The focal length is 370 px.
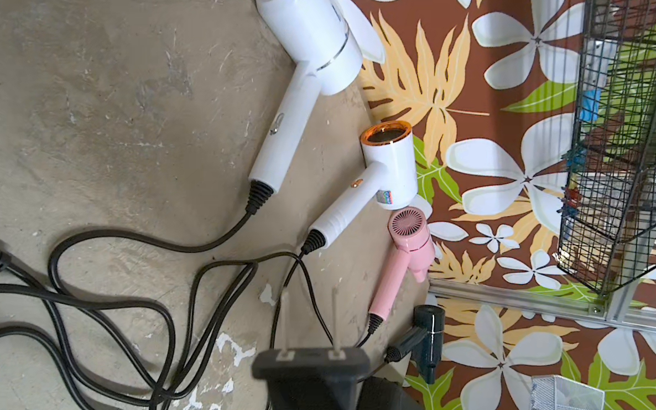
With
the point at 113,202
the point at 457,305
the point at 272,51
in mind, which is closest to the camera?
the point at 113,202

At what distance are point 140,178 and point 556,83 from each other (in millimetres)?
513

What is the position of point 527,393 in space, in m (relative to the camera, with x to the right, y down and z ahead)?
(0.431, 0.382, 0.774)

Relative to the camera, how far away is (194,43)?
12.89 inches

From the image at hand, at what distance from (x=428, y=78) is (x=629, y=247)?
421 millimetres

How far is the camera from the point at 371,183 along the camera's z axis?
1.757 feet

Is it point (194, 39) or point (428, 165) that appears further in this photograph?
point (428, 165)

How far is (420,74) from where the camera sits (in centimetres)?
57.9

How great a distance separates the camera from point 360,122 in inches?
23.05

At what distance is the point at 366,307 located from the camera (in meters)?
0.633

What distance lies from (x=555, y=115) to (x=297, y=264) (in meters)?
0.412

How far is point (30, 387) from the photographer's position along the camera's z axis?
0.732ft

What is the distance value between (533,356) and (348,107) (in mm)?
679

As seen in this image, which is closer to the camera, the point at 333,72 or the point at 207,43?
the point at 207,43

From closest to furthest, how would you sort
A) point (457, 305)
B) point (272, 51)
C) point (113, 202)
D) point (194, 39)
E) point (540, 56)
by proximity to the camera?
point (113, 202) < point (194, 39) < point (272, 51) < point (540, 56) < point (457, 305)

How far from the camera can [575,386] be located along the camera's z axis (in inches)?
25.20

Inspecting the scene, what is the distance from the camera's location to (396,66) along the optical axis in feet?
1.915

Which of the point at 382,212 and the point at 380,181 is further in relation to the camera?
the point at 382,212

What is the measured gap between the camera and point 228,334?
364mm

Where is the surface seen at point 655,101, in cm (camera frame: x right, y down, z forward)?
(38.6, -11.1, 46.2)

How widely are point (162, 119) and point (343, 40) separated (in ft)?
0.667

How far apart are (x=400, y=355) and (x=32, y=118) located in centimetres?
65.5

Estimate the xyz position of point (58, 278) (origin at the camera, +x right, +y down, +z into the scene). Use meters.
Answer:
(-0.173, 0.045, 0.231)
